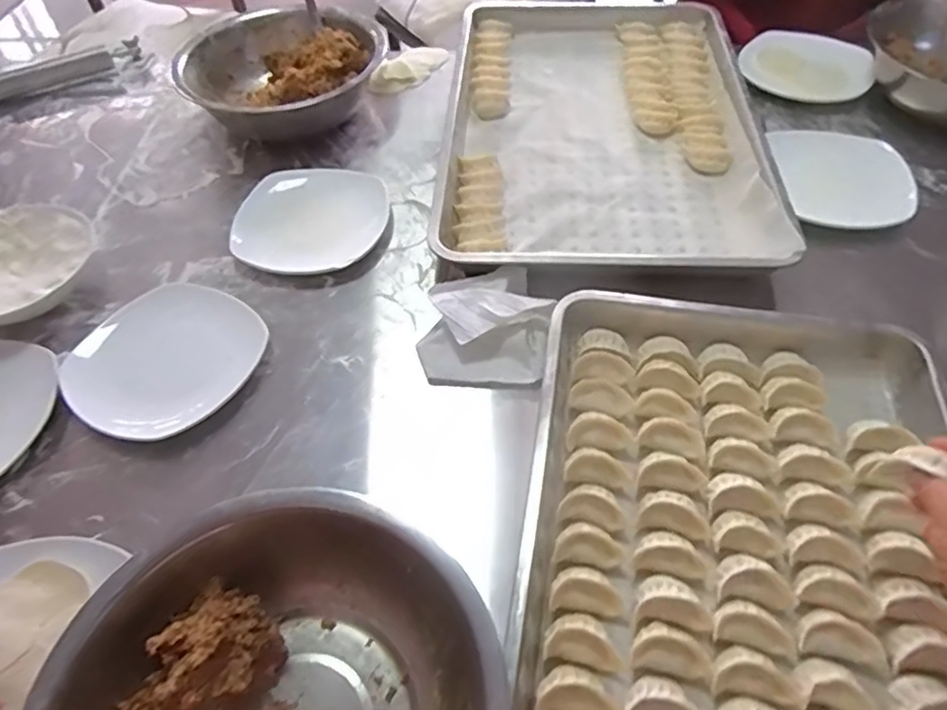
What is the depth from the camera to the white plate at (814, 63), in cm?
91.4
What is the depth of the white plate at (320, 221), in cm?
76.4
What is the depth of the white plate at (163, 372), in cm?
64.4
